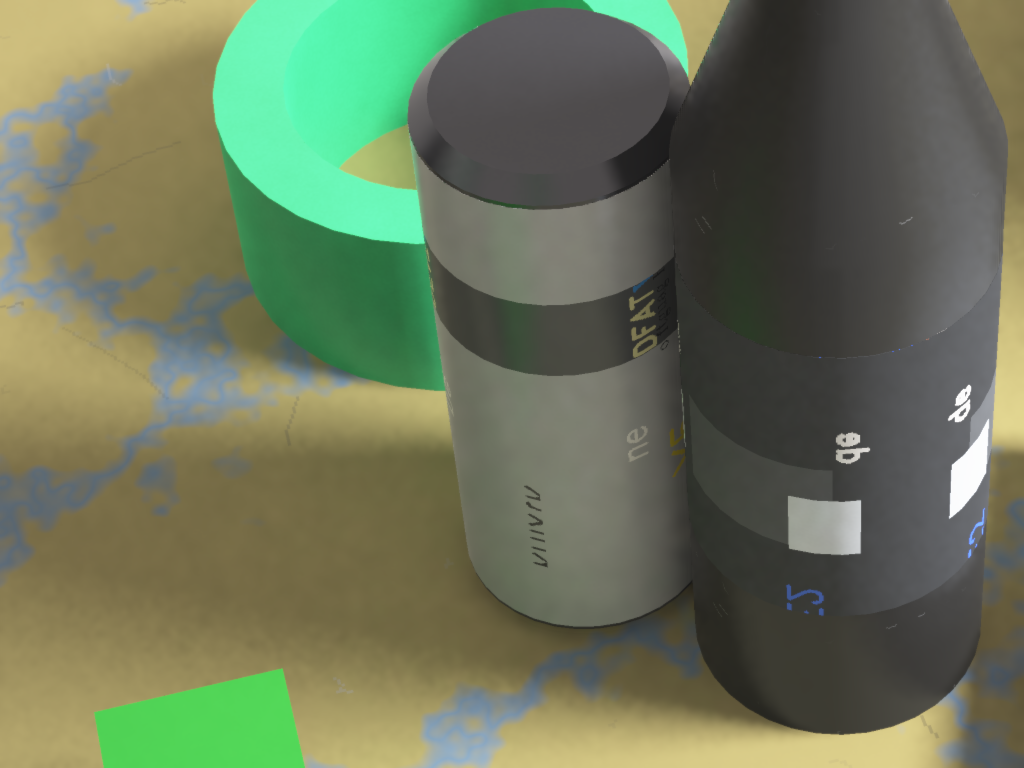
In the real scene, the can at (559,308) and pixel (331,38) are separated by 17cm, point to point.
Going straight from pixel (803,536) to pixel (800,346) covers 5cm.
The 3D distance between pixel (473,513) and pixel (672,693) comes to 6cm.
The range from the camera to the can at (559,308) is 58cm.
